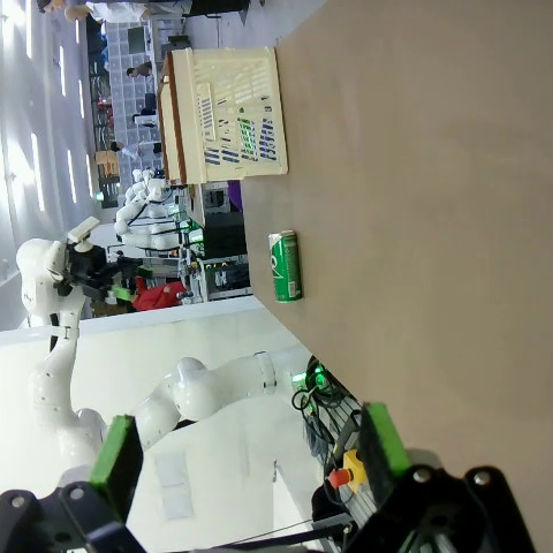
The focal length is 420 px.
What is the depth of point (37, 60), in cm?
379.4
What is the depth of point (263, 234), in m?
0.962
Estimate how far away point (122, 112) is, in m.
5.278
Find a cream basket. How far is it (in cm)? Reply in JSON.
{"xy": [229, 113], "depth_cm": 69.1}
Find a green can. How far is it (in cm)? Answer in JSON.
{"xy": [283, 266], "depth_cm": 75.2}
